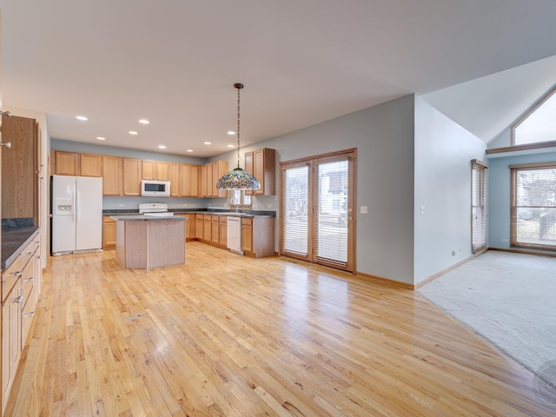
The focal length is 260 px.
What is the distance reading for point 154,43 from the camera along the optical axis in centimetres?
255

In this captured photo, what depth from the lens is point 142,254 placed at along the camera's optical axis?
15.7 ft

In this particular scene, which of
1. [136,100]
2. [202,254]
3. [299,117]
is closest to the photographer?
[136,100]

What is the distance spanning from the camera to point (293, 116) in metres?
4.70

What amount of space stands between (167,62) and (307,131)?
3.02 metres

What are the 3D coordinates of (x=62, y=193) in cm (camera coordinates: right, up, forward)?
(-472, 33, 577)

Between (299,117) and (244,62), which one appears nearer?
(244,62)

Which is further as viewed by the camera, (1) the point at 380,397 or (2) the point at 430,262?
(2) the point at 430,262

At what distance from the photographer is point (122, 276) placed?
4.29m

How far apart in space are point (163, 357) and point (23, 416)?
2.63ft

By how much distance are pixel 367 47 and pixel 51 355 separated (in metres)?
3.87

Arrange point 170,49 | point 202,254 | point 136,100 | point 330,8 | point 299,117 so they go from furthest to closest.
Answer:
1. point 202,254
2. point 299,117
3. point 136,100
4. point 170,49
5. point 330,8

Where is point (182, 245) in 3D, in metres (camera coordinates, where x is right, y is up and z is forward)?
(-1.89, -0.73, 5.19)

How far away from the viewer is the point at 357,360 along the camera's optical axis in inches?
81.1

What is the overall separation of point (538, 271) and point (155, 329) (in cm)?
622

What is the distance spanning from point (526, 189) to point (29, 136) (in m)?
9.77

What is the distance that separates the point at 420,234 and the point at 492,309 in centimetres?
118

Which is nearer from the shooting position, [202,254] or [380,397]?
[380,397]

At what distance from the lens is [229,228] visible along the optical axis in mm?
6535

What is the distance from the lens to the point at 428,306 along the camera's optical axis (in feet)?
10.3

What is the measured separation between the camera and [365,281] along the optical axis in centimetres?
405

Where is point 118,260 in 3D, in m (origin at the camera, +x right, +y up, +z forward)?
(-3.12, -1.01, 5.18)

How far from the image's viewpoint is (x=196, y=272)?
15.0ft
